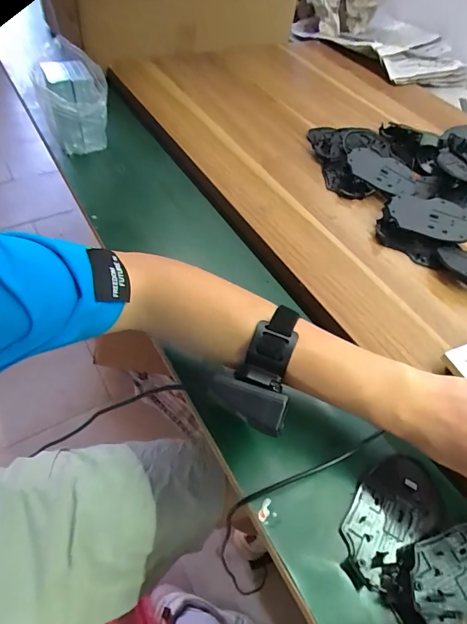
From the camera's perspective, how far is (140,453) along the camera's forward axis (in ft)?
1.690

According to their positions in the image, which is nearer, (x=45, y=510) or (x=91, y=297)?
(x=91, y=297)

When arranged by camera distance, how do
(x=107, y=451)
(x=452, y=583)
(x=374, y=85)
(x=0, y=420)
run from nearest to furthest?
(x=452, y=583), (x=107, y=451), (x=374, y=85), (x=0, y=420)

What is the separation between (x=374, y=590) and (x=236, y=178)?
0.512m

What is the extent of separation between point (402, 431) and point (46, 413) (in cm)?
107.4

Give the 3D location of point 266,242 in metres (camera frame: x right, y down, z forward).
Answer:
(0.043, -0.092, 0.528)

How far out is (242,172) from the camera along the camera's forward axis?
60.2cm

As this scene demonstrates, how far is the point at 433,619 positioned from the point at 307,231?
1.363 feet

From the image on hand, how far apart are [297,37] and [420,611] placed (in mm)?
1169

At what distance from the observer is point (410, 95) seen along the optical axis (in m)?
0.842

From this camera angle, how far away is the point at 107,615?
0.488 metres

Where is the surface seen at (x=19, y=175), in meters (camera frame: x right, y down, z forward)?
(-0.974, -0.619, 1.813)

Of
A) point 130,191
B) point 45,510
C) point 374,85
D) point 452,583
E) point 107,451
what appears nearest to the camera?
point 452,583

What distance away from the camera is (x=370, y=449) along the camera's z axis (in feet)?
1.246

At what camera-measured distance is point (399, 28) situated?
1019 millimetres

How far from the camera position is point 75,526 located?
45.4 centimetres

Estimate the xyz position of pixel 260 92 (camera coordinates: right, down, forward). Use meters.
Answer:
(0.054, -0.439, 0.798)

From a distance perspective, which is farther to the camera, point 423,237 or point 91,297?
point 423,237

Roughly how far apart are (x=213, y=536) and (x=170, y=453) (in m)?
0.570

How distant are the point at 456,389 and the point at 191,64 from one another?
2.725 ft

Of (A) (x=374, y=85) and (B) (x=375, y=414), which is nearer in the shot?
(B) (x=375, y=414)

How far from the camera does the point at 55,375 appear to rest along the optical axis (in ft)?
3.809

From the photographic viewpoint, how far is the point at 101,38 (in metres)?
0.789
